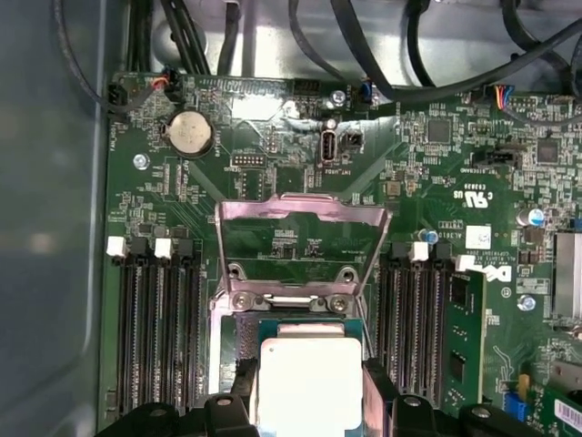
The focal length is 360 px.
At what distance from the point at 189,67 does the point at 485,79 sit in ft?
0.481

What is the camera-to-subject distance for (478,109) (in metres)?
0.182

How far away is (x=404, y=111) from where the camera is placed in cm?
18.1

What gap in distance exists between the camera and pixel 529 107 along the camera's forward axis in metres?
0.184

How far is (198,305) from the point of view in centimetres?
17.3

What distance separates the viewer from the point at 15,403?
0.392 ft

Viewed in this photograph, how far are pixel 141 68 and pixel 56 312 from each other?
12.6 cm

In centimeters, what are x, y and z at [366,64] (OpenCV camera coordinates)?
(3.1, -6.2, 14.2)

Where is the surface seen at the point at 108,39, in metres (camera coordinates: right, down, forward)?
(-0.087, -0.088, 0.172)

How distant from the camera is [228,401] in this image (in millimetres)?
105

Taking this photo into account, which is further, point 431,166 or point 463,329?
point 431,166

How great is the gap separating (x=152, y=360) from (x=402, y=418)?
0.122 meters

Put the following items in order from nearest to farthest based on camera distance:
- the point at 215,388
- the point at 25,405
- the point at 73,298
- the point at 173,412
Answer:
the point at 173,412 < the point at 25,405 < the point at 73,298 < the point at 215,388

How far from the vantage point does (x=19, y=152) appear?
0.384 ft

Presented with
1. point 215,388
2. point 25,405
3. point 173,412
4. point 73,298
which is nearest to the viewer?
point 173,412

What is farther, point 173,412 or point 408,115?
point 408,115

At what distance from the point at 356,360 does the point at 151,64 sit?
179 mm

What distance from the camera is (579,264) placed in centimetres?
17.2

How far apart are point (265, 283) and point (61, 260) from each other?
87mm

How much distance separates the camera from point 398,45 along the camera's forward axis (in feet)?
0.634

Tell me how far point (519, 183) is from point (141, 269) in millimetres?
193

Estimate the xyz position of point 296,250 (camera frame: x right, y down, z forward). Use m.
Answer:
(0.003, 0.014, 0.177)

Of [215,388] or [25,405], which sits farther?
[215,388]
